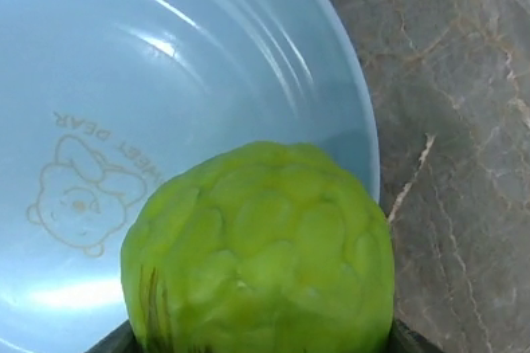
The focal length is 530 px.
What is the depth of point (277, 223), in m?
0.12
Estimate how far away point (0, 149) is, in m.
0.18
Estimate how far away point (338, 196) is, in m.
0.12
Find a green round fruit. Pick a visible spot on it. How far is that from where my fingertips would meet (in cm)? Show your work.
Where the fingertips would meet: pixel (267, 330), depth ≈ 14.9 cm
Green round fruit: pixel (259, 269), depth ≈ 11.2 cm
Ahead = object depth - fingertip depth = 11.2 - 14.9 = -3.7 cm
Right of the fingertips ≈ -0.1 cm
Down from the fingertips ≈ -1.8 cm
Total distance = sqrt(ahead^2 + right^2 + down^2) = sqrt((-3.7)^2 + (-0.1)^2 + (-1.8)^2) = 4.1 cm
